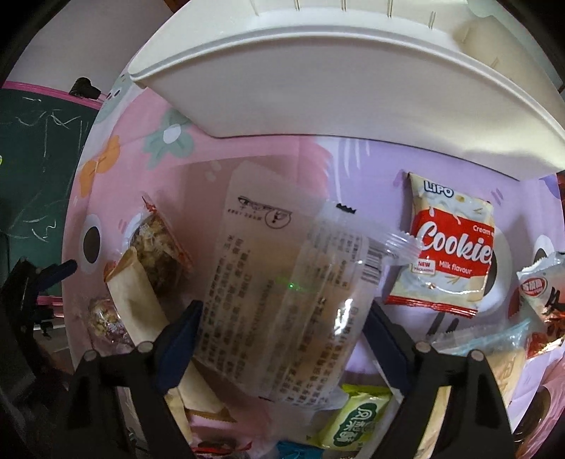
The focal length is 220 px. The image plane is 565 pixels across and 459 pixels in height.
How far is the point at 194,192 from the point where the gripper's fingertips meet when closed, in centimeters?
10.0

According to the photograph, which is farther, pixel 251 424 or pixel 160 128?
pixel 160 128

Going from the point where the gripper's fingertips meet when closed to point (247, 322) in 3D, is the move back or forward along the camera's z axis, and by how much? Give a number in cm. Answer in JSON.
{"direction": "back", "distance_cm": 4.4}

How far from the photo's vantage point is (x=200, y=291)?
0.137 meters

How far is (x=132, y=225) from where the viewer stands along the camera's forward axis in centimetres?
15.6

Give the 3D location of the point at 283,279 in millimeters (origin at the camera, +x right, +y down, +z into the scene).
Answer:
(0, 14, 84)

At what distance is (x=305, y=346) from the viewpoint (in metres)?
0.079

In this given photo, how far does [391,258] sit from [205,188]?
12.7 centimetres

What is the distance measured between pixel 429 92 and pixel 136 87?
13.20 inches

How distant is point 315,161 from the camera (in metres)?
0.130

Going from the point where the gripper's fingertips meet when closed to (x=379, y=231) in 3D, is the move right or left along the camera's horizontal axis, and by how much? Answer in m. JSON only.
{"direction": "right", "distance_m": 0.043}

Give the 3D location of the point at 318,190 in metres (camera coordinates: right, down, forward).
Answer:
(0.022, -0.032, 0.128)

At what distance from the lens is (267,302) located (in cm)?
8.4

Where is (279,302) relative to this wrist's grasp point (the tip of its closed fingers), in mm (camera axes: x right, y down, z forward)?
(-3, -13, -46)

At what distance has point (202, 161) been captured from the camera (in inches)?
5.78

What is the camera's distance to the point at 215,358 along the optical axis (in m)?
0.087

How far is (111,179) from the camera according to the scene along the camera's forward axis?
6.73 inches

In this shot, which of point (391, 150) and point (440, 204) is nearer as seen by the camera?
point (440, 204)

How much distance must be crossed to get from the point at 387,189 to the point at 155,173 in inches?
7.11

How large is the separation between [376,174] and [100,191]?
0.889ft

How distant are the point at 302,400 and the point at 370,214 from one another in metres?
0.107

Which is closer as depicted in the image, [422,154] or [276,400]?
[276,400]

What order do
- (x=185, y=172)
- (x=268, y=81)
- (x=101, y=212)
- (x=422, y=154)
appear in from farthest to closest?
(x=101, y=212) → (x=185, y=172) → (x=422, y=154) → (x=268, y=81)

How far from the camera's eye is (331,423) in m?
0.098

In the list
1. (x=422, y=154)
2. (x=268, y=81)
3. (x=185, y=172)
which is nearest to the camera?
(x=268, y=81)

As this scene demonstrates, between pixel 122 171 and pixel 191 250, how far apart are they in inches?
5.15

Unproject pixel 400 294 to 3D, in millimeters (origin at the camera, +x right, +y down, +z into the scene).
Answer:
(66, 29, 106)
